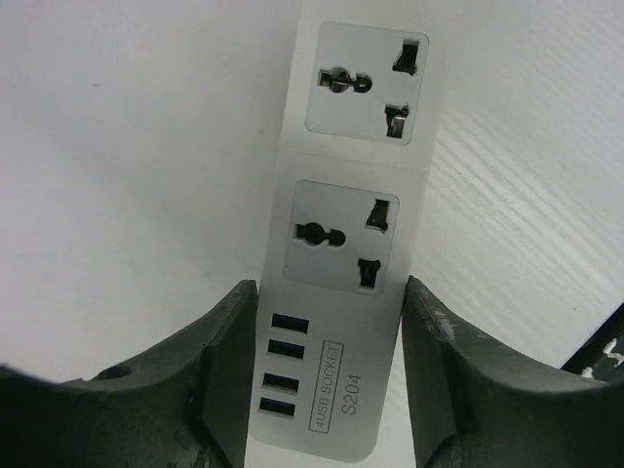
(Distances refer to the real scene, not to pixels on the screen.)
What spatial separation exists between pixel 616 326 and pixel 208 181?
0.194m

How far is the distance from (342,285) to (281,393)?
0.139 feet

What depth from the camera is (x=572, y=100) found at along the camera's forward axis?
172mm

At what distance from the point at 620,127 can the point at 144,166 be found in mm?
210

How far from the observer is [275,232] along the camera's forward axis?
5.46 inches

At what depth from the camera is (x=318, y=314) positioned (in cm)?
13.9

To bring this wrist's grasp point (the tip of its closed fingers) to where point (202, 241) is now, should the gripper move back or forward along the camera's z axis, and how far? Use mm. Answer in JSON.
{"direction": "forward", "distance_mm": 49}

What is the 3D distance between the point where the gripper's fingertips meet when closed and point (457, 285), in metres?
0.069

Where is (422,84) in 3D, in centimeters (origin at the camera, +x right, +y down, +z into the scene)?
(3.4, -4.6, 12.8)

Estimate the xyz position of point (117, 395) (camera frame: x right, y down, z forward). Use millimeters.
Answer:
(-21, 17, 46)

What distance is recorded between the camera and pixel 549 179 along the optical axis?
176 mm

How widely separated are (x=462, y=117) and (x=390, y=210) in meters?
0.074

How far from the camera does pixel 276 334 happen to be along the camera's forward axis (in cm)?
14.1

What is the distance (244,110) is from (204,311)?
9.4 centimetres

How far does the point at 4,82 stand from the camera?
20.2 centimetres

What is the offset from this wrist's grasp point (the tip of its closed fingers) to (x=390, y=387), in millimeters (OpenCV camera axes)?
(30, 52, 45)

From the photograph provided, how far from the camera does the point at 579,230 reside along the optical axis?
0.579 feet

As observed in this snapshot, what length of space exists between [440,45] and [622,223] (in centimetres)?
11.9

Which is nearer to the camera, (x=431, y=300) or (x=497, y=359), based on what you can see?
(x=497, y=359)

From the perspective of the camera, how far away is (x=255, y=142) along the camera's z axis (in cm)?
19.0

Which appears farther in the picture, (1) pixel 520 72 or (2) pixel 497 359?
(1) pixel 520 72

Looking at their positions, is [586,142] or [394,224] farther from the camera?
[586,142]

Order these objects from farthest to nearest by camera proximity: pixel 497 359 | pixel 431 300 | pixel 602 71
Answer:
pixel 602 71 > pixel 431 300 > pixel 497 359

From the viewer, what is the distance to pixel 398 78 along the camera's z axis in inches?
5.04

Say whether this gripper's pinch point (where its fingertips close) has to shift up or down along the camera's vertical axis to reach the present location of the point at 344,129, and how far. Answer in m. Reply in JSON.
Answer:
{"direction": "up", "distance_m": 0.052}

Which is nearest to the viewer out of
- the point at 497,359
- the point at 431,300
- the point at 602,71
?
the point at 497,359

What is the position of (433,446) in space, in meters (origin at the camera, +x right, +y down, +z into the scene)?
(0.026, 0.046, 0.089)
